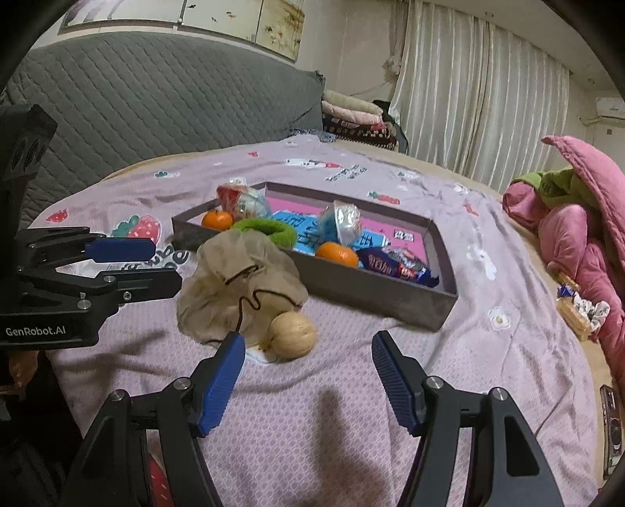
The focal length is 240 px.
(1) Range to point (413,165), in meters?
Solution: around 0.975 meters
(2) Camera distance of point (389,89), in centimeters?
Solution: around 204.4 centimeters
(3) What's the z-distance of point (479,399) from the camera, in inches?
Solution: around 2.5 inches
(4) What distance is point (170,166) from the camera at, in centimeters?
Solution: around 53.9 centimeters
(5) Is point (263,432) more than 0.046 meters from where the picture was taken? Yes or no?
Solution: yes
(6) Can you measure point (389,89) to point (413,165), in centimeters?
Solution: around 197.0 centimeters
